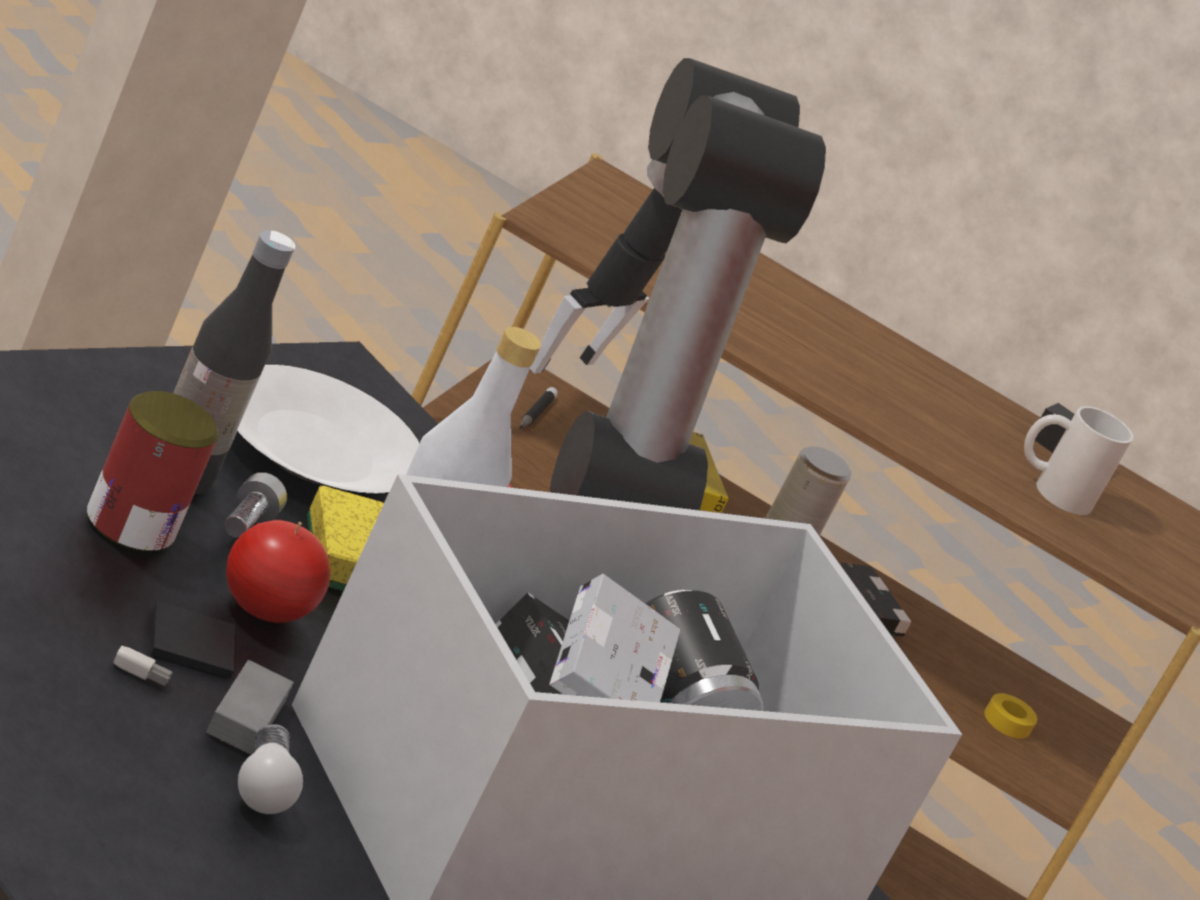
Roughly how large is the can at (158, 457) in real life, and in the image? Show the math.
Physical size ≈ 12.7 cm
Opposite edges: (122, 546), (183, 397)
Apparent size = √((183 - 122)² + (546 - 397)²) = 161 px
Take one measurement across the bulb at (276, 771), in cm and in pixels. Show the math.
Physical size ≈ 4.2 cm
Opposite edges: (248, 759), (302, 783)
Apparent size = √((302 - 248)² + (783 - 759)²) = 59 px
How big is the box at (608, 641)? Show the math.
Physical size ≈ 8.2 cm
Opposite edges: (567, 629), (670, 661)
Apparent size = √((670 - 567)² + (661 - 629)²) = 108 px
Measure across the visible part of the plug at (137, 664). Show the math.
Physical size ≈ 4.2 cm
Opposite edges: (117, 654), (168, 679)
Apparent size = √((168 - 117)² + (679 - 654)²) = 57 px
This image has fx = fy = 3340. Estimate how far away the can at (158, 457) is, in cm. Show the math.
Depth = focal length · physical size / apparent size = 3340 · 12.7 / 161 = 263.5 cm
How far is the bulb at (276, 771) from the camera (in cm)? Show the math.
Depth = focal length · physical size / apparent size = 3340 · 4.2 / 59 = 237.8 cm
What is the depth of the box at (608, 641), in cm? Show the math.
Depth = focal length · physical size / apparent size = 3340 · 8.2 / 108 = 253.6 cm
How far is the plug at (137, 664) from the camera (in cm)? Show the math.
Depth = focal length · physical size / apparent size = 3340 · 4.2 / 57 = 246.1 cm
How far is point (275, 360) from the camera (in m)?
3.00
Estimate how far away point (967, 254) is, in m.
5.64
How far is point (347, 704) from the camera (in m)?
2.48
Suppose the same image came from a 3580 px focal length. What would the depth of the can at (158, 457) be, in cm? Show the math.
Depth = focal length · physical size / apparent size = 3580 · 12.7 / 161 = 282.4 cm
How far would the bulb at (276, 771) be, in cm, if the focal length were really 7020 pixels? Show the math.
Depth = focal length · physical size / apparent size = 7020 · 4.2 / 59 = 499.7 cm
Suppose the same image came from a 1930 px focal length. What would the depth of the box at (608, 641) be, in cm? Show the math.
Depth = focal length · physical size / apparent size = 1930 · 8.2 / 108 = 146.5 cm
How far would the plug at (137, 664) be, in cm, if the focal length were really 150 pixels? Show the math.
Depth = focal length · physical size / apparent size = 150 · 4.2 / 57 = 11.1 cm
